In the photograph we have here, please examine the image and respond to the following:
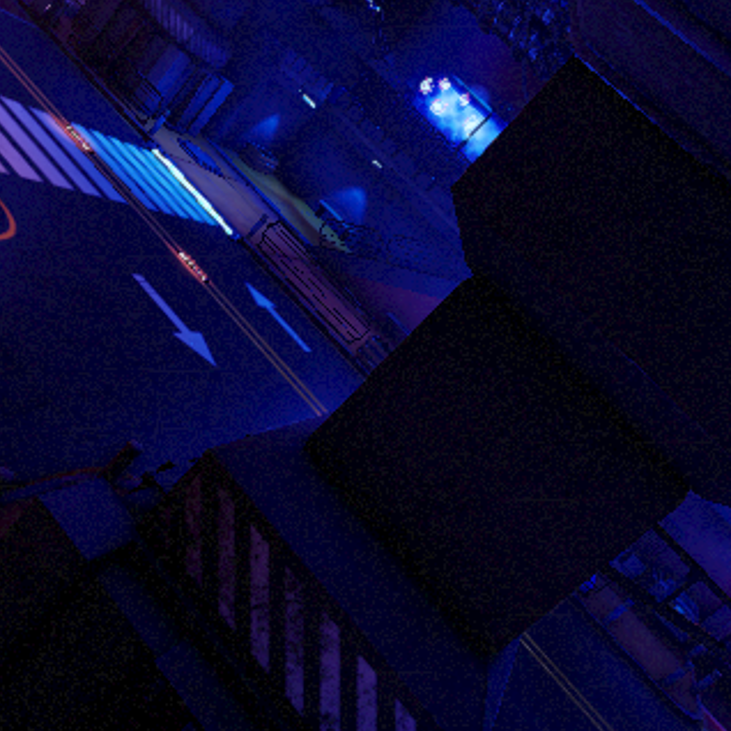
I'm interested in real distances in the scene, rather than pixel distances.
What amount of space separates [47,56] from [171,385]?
16863 mm

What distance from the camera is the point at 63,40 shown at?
27222 millimetres

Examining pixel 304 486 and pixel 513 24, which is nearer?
pixel 304 486

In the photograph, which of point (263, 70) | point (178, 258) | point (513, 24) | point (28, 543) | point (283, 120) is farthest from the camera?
point (283, 120)

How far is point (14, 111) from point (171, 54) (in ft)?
30.5

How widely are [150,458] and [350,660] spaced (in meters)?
7.50

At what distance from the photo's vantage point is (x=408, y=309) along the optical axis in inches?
1164

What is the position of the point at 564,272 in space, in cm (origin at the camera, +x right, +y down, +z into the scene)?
(125, -59, 468)

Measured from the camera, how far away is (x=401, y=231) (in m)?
36.1

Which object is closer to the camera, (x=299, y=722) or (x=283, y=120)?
(x=299, y=722)

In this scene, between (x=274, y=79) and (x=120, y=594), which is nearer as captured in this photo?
(x=120, y=594)

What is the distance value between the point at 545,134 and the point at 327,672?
4.01 metres

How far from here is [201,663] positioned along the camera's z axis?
215 inches

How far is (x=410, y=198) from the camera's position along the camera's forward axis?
3580 cm

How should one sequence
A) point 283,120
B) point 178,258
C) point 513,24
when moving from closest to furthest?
point 178,258 < point 513,24 < point 283,120

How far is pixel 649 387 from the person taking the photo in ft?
15.1

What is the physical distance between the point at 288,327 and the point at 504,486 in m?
17.0

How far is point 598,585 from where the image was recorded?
2460 cm

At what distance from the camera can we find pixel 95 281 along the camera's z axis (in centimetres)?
1514

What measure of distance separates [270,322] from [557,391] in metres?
16.4

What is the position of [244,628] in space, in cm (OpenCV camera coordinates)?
(-92, 199, 555)

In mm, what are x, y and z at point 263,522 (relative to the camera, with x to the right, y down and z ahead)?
(-770, 1170, 5458)

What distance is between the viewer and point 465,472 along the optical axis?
5448mm
